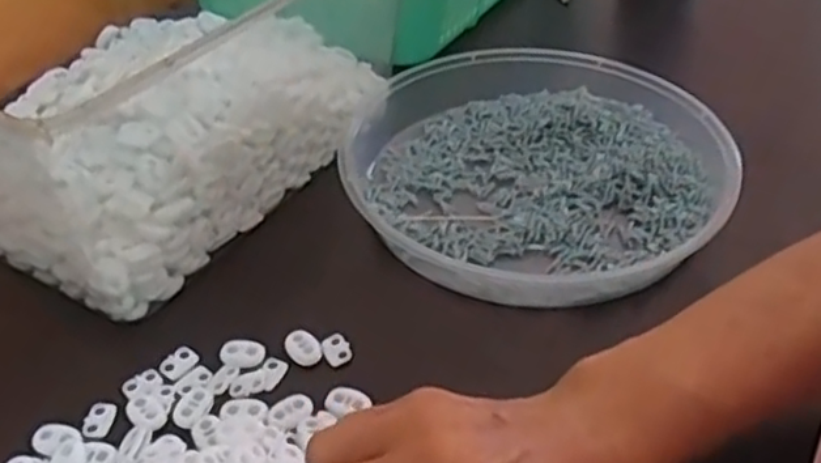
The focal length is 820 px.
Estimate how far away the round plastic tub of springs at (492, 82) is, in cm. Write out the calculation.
Edge pixels: (339, 176), (742, 176)
True span ≈ 25.0 cm
Apparent span = 742 - 339 = 403 px
Distance = focal length * true span / apparent span = 820 * 25.0 / 403 = 50.9 cm
